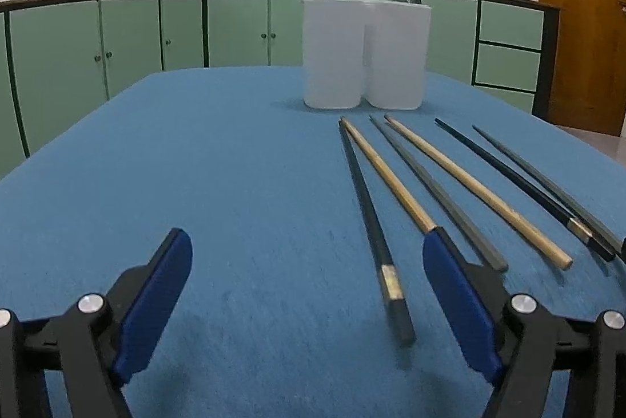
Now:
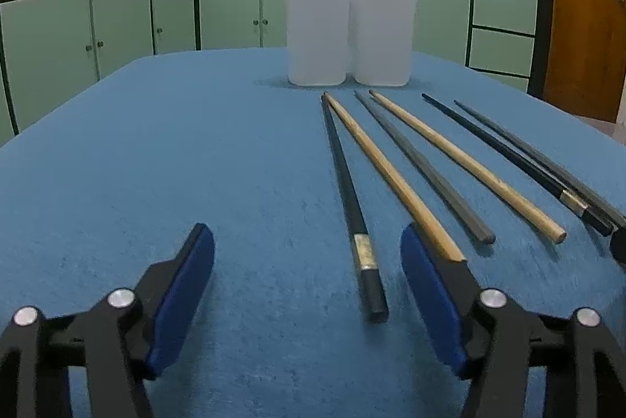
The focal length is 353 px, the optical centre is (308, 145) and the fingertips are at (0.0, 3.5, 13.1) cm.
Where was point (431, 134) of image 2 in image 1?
[447, 163]
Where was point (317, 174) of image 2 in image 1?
[338, 202]
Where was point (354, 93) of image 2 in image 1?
[370, 118]
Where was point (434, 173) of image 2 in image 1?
[452, 203]
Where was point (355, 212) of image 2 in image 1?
[379, 242]
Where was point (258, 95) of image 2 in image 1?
[273, 118]
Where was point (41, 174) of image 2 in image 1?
[61, 198]
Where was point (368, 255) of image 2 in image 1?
[396, 286]
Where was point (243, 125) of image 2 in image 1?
[263, 150]
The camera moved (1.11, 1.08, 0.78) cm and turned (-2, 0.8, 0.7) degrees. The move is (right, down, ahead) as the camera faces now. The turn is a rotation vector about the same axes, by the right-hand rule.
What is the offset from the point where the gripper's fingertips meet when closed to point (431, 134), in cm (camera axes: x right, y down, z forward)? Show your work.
Same point in image 1: (447, 163)
Lens distortion: too large to triangulate
Estimated depth ≈ 23.7 cm
Right of the camera ≈ 8.7 cm
Down from the camera ≈ -0.8 cm
From the fingertips = (right, down, depth) − fingertips = (8.7, -0.8, 23.7) − (0.0, 3.5, 13.1) = (8.7, -4.3, 10.6) cm
If I closed now, would that point be between the fingertips? no
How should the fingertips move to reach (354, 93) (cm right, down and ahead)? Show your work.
Same point in image 1: (370, 118)
Lens distortion: small
With the camera's turn undone = (370, 118) rotated by (2, -0.8, -0.7) degrees = (365, 105)
Parallax in y = 105 − 93 = 12 px
Pixels from centre = 105 − 145 = -40 px
Depth = (focal length × move down − pixels from centre × move ahead) ÷ parallax = (353 × 1.08 − (-40) × 0.78) ÷ 12 = (381.24 − (-31.2)) ÷ 12 = 412.44 ÷ 12 = 34.4 cm
Right of the camera = (x − centre x) × depth ÷ focal length = (354 − 308) × 34.4 ÷ 353 = 4.5 cm
Down from the camera = (y − centre y) × depth ÷ focal length = (93 − 145) × 34.4 ÷ 353 = -5.1 cm
From the fingertips = (right, down, depth) − fingertips = (4.5, -5.1, 34.4) − (0.0, 3.5, 13.1) = (4.5, -8.6, 21.3) cm
If I closed now, would that point be between the fingertips? no
